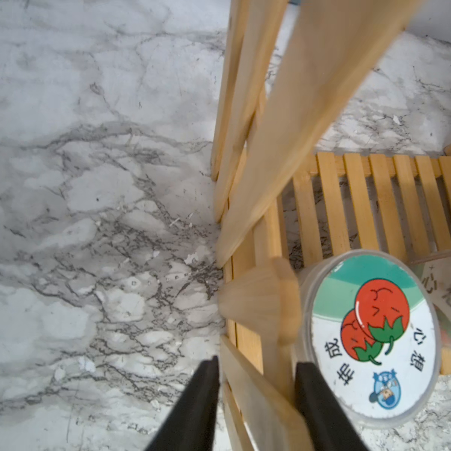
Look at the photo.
* **Euclidean distance to the cup lid at 374,321 from fingertips:** 2.9 in.
